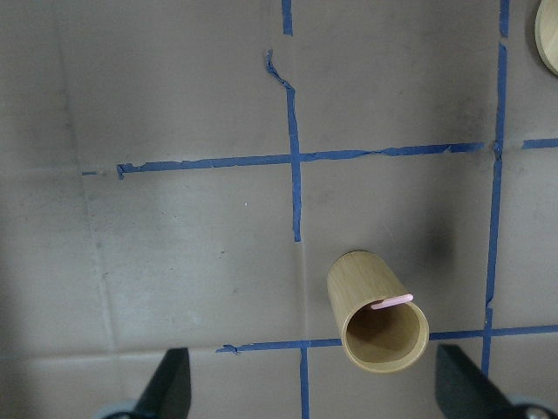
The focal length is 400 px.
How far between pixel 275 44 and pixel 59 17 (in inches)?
9.21

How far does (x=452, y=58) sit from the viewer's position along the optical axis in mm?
445

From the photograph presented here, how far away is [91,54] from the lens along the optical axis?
441 mm

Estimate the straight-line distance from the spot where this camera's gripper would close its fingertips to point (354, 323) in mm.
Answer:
317

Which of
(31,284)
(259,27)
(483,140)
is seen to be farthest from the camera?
(31,284)

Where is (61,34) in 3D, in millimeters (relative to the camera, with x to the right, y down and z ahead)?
(-242, -187, 436)

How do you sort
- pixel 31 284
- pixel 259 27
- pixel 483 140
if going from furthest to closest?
1. pixel 31 284
2. pixel 483 140
3. pixel 259 27

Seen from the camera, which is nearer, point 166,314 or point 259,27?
point 259,27

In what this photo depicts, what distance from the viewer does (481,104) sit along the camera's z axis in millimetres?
456

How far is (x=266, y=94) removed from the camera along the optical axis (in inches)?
17.78

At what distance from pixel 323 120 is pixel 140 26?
0.223 m

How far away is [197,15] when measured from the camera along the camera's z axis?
0.433 metres

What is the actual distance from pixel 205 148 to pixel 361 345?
0.275 meters

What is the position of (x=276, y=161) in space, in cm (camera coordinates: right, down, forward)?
(-0.9, -5.3, 46.8)

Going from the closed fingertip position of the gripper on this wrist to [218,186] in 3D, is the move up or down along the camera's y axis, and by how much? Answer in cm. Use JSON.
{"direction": "up", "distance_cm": 8.4}

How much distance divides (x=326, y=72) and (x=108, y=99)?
0.806ft

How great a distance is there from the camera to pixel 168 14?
43.3cm

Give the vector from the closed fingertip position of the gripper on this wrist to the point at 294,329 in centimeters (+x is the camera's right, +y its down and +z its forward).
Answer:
(0.2, 9.7, 35.5)

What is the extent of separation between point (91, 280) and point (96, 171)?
137mm

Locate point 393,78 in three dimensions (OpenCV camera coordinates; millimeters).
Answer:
(122, -143, 449)

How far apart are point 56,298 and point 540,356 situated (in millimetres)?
628

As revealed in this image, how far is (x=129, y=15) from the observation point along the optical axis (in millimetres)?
432

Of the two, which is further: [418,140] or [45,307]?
[45,307]

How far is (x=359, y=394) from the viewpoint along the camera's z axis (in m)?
0.535

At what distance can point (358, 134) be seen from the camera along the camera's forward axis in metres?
0.462

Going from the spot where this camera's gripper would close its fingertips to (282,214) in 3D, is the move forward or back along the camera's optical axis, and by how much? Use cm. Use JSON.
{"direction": "forward", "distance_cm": 32.2}

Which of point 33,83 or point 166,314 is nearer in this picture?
point 33,83
